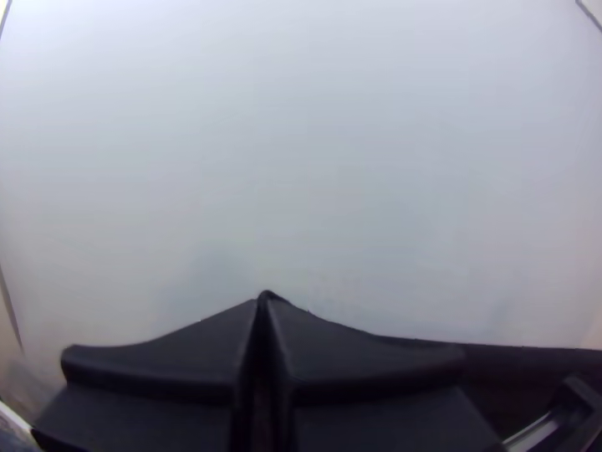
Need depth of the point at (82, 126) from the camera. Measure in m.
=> 0.356 m.
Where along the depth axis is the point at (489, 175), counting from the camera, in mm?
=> 408 mm.
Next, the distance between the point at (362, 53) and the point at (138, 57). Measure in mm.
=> 336 mm.
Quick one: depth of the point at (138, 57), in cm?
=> 33.5 cm.
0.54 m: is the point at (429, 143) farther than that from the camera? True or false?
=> False.
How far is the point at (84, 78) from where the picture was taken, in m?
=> 0.333 m.
